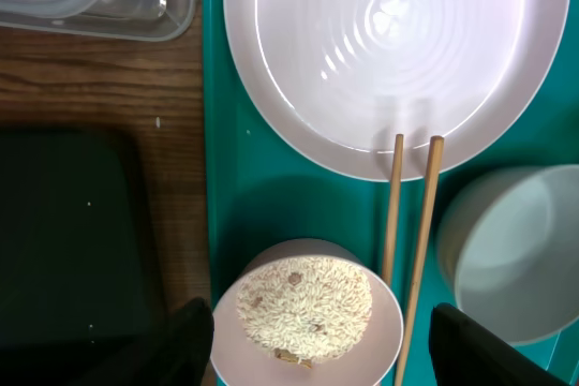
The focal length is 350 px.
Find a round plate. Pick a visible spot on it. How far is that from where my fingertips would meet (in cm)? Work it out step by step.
Where the fingertips would meet: at (319, 317), depth: about 9.5 cm
Round plate: at (366, 70), depth: about 20.5 cm
Forward = object depth - fingertip depth = 20.5 - 9.5 = 11.0 cm
Right of the fingertips: about 2.7 cm
Down from the fingertips: about -10.7 cm
Total distance = sqrt(forward^2 + right^2 + down^2) = sqrt(11.0^2 + 2.7^2 + (-10.7)^2) = 15.6 cm
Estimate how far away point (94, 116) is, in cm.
20.2
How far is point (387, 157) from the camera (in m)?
0.220
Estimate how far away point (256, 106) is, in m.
0.187
